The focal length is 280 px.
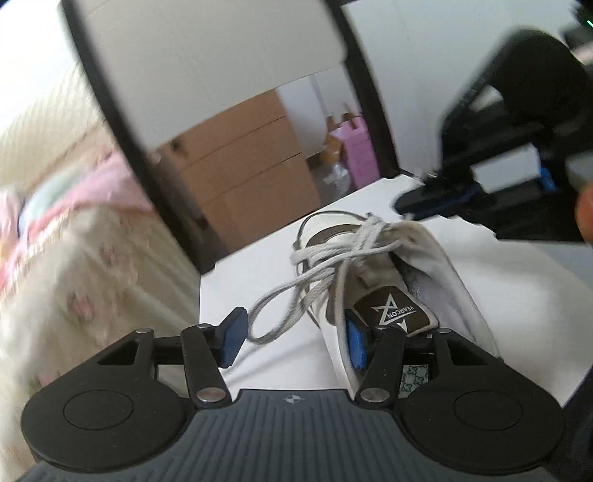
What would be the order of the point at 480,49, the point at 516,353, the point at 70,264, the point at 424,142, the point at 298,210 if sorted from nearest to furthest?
1. the point at 516,353
2. the point at 70,264
3. the point at 480,49
4. the point at 424,142
5. the point at 298,210

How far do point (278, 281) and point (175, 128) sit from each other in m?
0.22

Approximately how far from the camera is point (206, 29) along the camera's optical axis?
24.6cm

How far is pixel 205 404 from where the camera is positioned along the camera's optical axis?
0.06 metres

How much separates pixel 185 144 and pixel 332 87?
71.8cm

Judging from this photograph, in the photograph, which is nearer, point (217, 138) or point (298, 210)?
point (217, 138)

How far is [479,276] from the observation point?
0.22 metres

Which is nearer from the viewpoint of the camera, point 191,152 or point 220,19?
point 220,19

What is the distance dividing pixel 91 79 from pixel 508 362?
513 millimetres

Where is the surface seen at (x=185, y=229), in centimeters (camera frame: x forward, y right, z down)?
(35.2, -14.3, -2.5)

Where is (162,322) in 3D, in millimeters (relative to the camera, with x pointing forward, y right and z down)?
(468, -245, 139)

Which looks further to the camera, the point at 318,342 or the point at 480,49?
the point at 480,49

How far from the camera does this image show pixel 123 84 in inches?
9.83

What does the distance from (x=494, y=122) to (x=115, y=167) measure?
87.9 cm

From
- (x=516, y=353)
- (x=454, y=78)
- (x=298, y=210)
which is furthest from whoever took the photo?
(x=298, y=210)

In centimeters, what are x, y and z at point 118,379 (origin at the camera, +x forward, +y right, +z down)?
(5.7, -4.6, 3.5)

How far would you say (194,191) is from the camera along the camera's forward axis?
857 mm

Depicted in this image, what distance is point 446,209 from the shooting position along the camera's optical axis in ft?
0.50

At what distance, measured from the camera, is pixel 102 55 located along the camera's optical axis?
8.67 inches

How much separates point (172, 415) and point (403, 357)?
6.7cm

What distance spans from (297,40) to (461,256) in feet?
1.04

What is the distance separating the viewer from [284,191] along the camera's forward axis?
3.198 ft

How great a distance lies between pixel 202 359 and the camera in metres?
0.07
